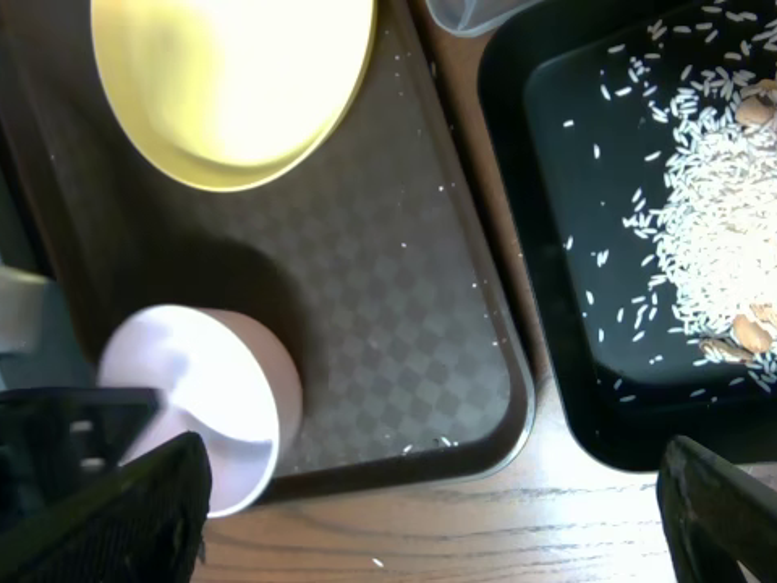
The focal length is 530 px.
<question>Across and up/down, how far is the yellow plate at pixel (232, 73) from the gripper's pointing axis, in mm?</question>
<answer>Left 112mm / up 59mm.</answer>
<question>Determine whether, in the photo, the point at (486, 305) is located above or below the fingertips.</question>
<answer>Above.</answer>
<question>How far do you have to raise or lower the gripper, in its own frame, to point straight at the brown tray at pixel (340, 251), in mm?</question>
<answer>Down 30mm.</answer>
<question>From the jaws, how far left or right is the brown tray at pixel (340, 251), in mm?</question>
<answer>Left 49mm.</answer>
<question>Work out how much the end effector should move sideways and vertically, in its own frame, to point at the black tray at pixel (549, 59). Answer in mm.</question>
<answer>Right 53mm / up 68mm.</answer>
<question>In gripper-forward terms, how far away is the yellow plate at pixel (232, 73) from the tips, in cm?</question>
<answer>24.6cm.</answer>
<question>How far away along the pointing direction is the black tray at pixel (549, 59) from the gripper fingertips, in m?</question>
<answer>0.181m.</answer>
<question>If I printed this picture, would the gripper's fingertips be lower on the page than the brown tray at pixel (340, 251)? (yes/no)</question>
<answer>Yes.</answer>
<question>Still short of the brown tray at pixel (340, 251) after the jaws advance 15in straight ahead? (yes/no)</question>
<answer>No.</answer>
